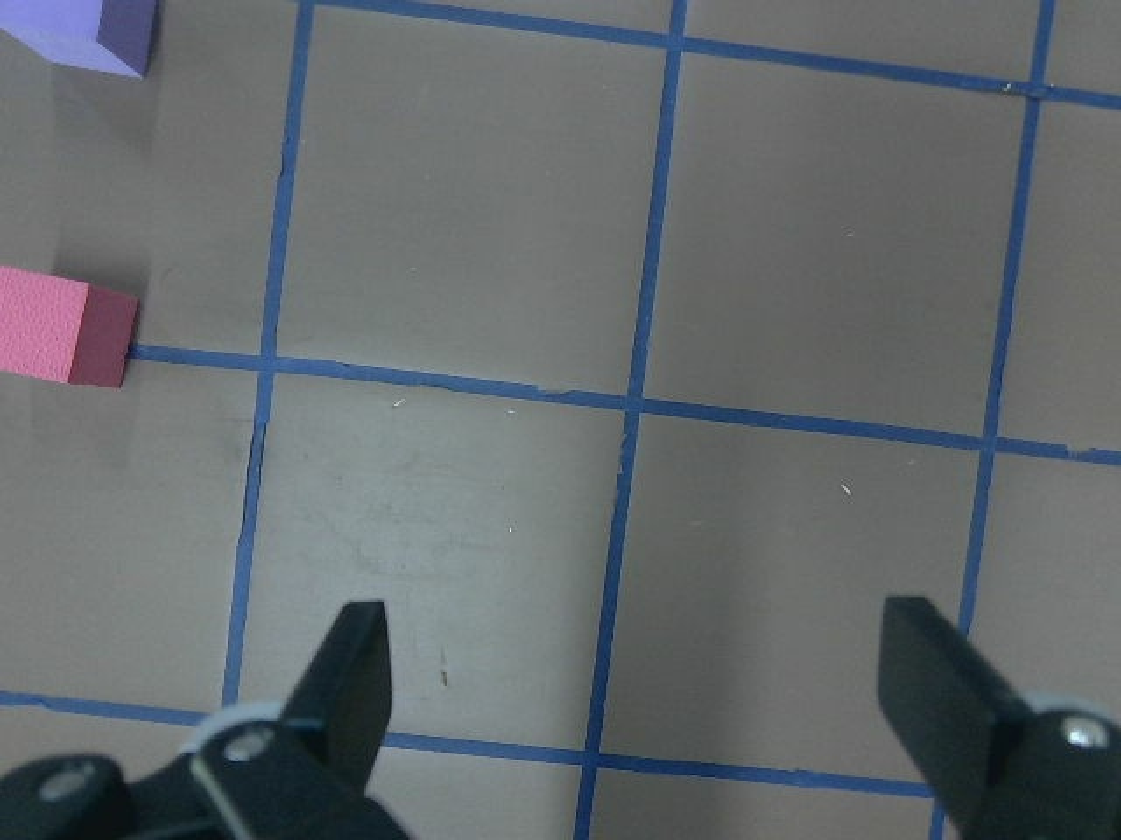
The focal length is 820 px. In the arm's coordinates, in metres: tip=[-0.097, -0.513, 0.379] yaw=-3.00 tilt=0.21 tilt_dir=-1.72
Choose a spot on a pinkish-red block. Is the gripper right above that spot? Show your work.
Pinkish-red block: pixel (63, 328)
Where the gripper would land: (572, 474)
Error right in the picture ~ -0.292 m
Error up in the picture ~ 0.093 m
Picture right, in the arm's axes = (cos(yaw), sin(yaw)) = (cos(-3.00), sin(-3.00)) = (-0.990, -0.141)
Picture up, in the arm's axes = (-sin(yaw), cos(yaw)) = (0.141, -0.990)
Move = error right * picture right + error up * picture up = -0.292 * (-0.990, -0.141) + 0.093 * (0.141, -0.990) = (0.302, -0.051) m
Goal = tip + move = (-0.097, -0.513) + (0.302, -0.051) = (0.205, -0.564) m
Length of the move = sqrt(0.302**2 + (-0.051)**2) = 0.306 m
Lined up (within 0.02 m)? 0.306 >= 0.02, so no
